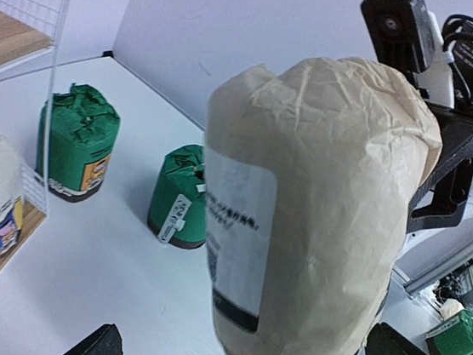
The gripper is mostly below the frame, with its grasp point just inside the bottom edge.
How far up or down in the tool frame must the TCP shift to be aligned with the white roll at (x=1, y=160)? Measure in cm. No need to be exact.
up 3 cm
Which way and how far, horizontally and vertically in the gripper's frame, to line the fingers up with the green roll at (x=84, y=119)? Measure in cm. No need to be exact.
left 21 cm and up 4 cm
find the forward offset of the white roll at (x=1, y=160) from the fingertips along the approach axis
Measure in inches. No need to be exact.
6 in
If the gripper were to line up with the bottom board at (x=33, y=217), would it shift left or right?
left
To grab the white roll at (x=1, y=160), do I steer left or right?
left
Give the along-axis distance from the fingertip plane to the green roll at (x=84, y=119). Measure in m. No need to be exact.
0.28 m
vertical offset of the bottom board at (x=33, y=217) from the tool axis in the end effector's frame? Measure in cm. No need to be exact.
down 7 cm
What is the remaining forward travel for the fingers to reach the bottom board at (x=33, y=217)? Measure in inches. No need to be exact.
8 in
